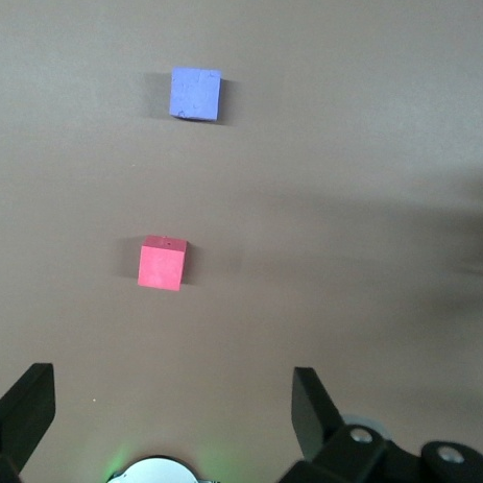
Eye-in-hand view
- Would a ruler show the red-pink cube at pixel x=162, y=264 as wider than 0.026 metres?
- Yes.
- How far is the purple-blue cube at pixel x=196, y=94 from me, looking through this camera?
- Roughly 0.511 metres.
- how far between the purple-blue cube at pixel x=196, y=94 and the red-pink cube at pixel x=162, y=264
- Roughly 0.231 metres.
- Please report the distance between the lens and the red-pink cube at pixel x=162, y=264.
- Roughly 0.568 metres.
